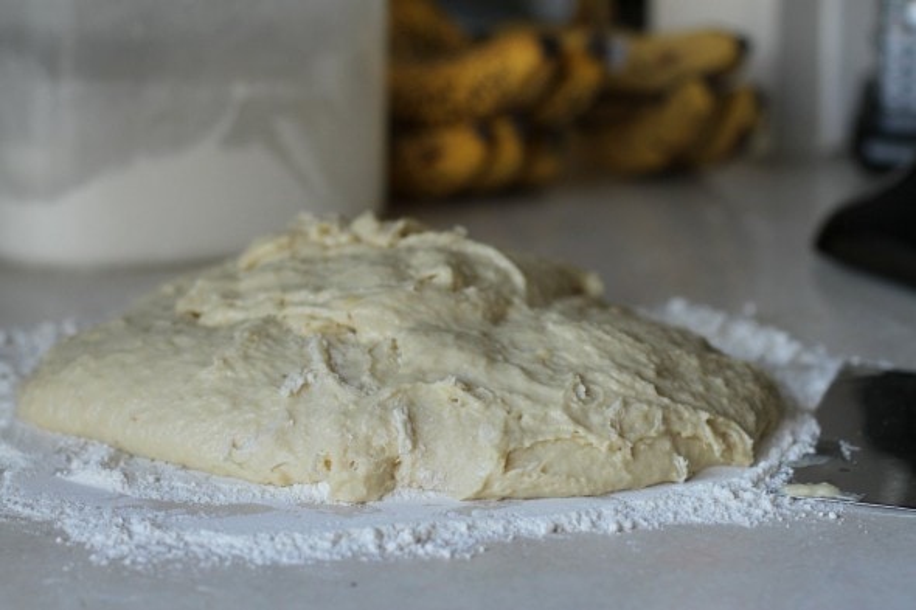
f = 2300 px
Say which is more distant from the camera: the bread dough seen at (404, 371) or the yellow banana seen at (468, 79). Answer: The yellow banana.
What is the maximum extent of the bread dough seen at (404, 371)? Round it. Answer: ~33 cm.
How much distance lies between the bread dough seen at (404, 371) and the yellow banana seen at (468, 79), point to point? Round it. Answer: ~46 cm.
